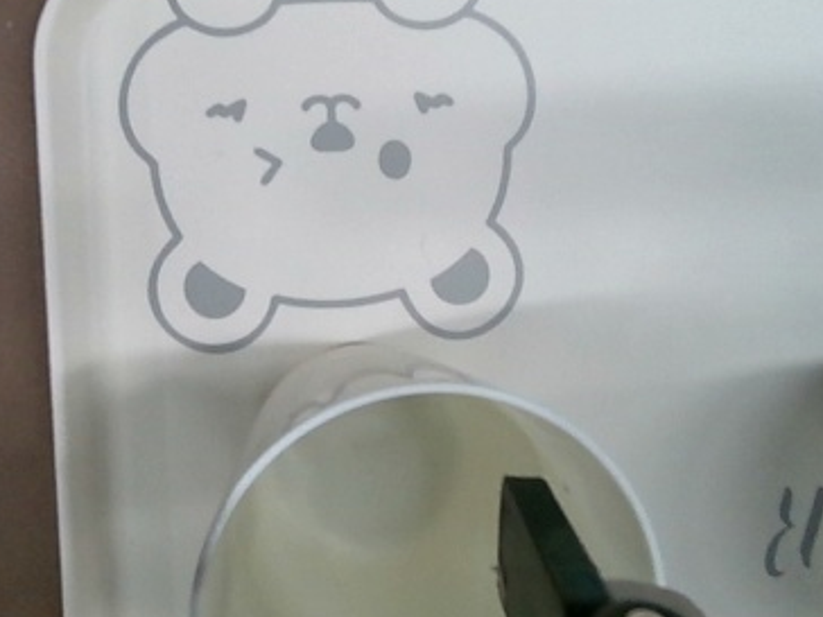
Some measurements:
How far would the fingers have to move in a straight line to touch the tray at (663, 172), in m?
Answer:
0.139 metres.
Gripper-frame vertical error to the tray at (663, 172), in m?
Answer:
0.062 metres up.
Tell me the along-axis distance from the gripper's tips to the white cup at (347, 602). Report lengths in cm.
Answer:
4.9 centimetres.
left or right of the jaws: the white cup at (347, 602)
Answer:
Right.
